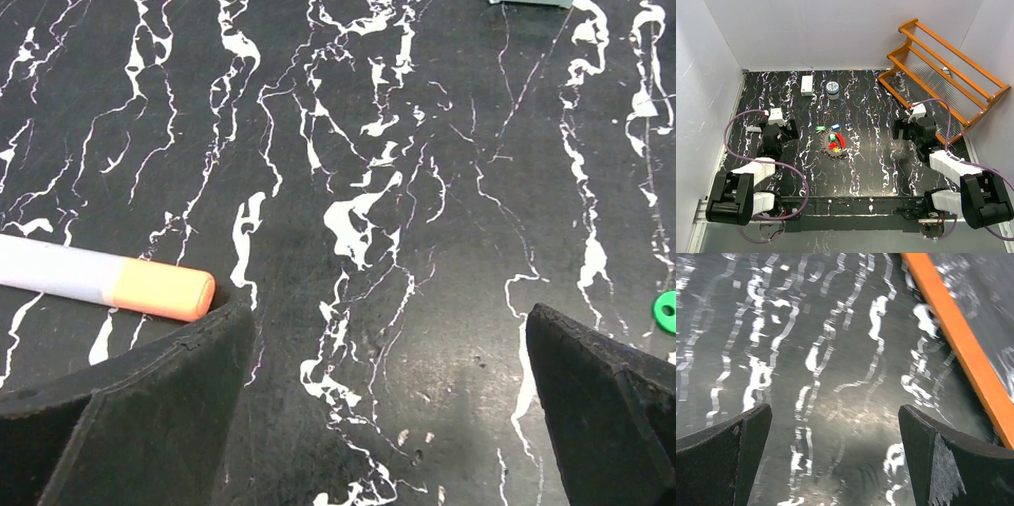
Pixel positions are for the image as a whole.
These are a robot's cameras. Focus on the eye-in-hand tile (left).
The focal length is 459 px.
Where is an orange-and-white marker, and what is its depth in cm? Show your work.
Pixel: (88, 278)
Edges: (84, 300), (94, 250)
Size in the image = √((94 − 84)² + (300 − 250)²) = 51 px
Actual size ≈ 2.3 cm
Depth = focal length × actual size ÷ size in the image = 459 × 2.3 ÷ 51 = 20.7 cm
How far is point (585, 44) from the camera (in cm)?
28.3
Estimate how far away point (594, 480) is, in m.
0.10
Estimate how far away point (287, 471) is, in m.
0.19
